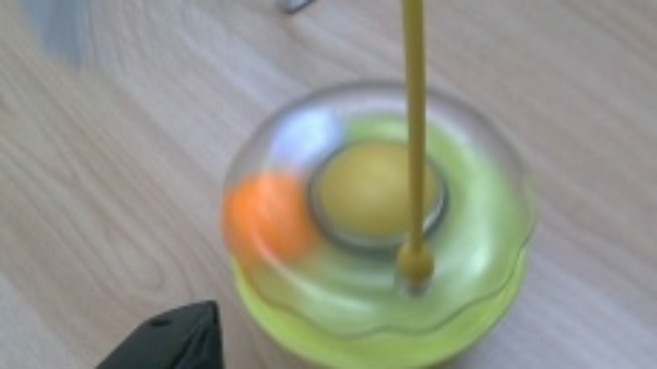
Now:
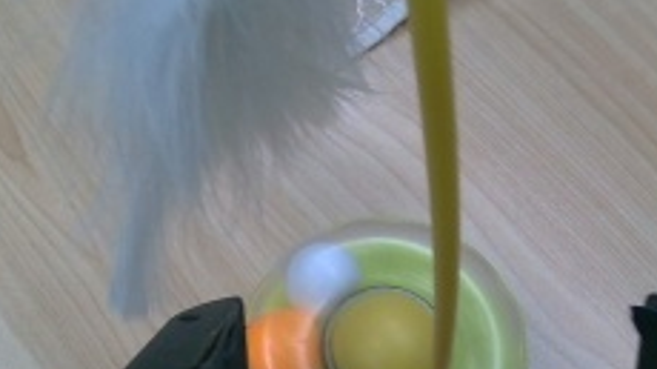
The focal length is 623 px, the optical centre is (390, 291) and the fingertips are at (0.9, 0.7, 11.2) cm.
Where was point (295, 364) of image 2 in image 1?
[283, 222]
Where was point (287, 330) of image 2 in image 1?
[271, 191]
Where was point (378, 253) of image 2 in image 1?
[363, 109]
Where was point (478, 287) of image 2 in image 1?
[469, 132]
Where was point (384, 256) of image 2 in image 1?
[369, 112]
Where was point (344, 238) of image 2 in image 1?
[326, 101]
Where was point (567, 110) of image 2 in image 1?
[550, 19]
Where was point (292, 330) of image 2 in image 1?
[277, 190]
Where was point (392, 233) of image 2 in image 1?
[377, 93]
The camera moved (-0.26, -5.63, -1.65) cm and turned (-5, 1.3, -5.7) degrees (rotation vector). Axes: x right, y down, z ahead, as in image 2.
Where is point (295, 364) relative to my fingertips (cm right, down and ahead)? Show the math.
In image 1: (283, 222)
Lens distortion: small
Without the rotation = (283, 222) rotated by (5, -1.3, 5.7) degrees = (277, 155)
Disparity in y = 155 − 364 = -209 px
Pixels from centre = 155 − 291 = -136 px
Depth = (focal length × move down − pixels from centre × move ahead) ÷ disparity = (623 × (-5.63) − (-136) × (-1.65)) ÷ (-209) = (-3507.49 − 224.4) ÷ (-209) = -3731.89 ÷ (-209) = 17.9 cm
Right of the camera = (x − centre x) × depth ÷ focal length = (295 − 390) × 17.9 ÷ 623 = -2.7 cm
Down from the camera = (y − centre y) × depth ÷ focal length = (364 − 291) × 17.9 ÷ 623 = 2.1 cm
From the fingertips = (right, down, depth) − fingertips = (-2.7, 2.1, 17.9) − (0.9, 0.7, 11.2) = (-3.6, 1.4, 6.7) cm
Between the fingers? no
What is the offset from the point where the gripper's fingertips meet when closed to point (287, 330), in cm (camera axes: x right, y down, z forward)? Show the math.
In image 1: (271, 191)
Lens distortion: small
Without the rotation = (271, 191) rotated by (5, -1.3, 5.7) degrees = (267, 121)
Disparity in y = 121 − 330 = -209 px
Pixels from centre = 121 − 291 = -170 px
Depth = (focal length × move down − pixels from centre × move ahead) ÷ disparity = (623 × (-5.63) − (-170) × (-1.65)) ÷ (-209) = (-3507.49 − 280.5) ÷ (-209) = -3787.99 ÷ (-209) = 18.1 cm
Right of the camera = (x − centre x) × depth ÷ focal length = (287 − 390) × 18.1 ÷ 623 = -3.0 cm
Down from the camera = (y − centre y) × depth ÷ focal length = (330 − 291) × 18.1 ÷ 623 = 1.1 cm
From the fingertips = (right, down, depth) − fingertips = (-3.0, 1.1, 18.1) − (0.9, 0.7, 11.2) = (-3.9, 0.4, 6.9) cm
Between the fingers? no
